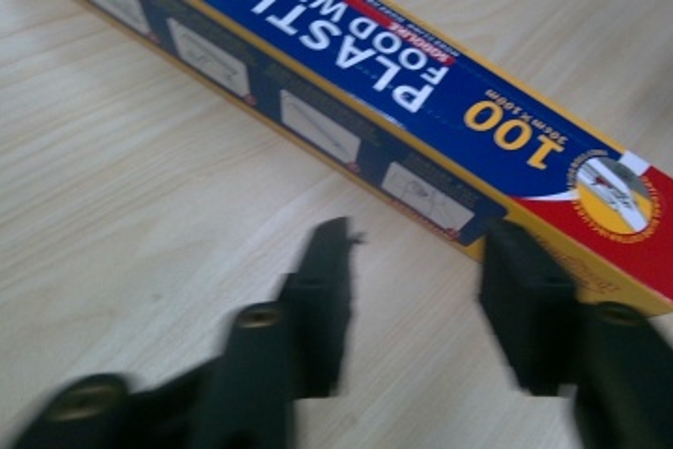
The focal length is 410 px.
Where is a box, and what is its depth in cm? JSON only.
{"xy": [429, 126], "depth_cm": 13.9}
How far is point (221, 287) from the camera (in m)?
0.156
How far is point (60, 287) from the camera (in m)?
0.143
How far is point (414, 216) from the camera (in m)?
0.179
